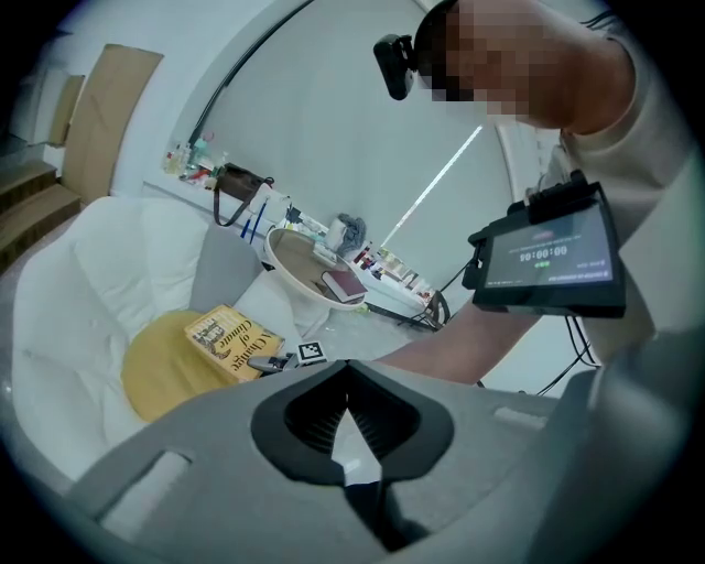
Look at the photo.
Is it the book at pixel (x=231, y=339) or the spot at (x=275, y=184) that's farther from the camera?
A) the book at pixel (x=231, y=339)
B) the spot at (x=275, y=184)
B) the spot at (x=275, y=184)
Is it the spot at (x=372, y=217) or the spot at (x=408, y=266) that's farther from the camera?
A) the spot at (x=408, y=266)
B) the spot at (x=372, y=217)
A) the spot at (x=408, y=266)
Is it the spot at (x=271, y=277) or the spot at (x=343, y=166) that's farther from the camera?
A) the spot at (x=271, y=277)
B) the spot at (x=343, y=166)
B) the spot at (x=343, y=166)
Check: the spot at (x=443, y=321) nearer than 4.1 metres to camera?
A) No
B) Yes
B) Yes
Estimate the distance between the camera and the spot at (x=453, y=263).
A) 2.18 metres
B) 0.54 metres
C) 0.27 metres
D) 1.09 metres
A) 2.18 metres
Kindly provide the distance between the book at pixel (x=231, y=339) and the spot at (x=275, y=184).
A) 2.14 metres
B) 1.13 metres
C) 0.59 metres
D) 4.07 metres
B) 1.13 metres
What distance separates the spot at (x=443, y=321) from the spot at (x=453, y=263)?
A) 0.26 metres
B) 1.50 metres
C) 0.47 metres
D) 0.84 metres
D) 0.84 metres
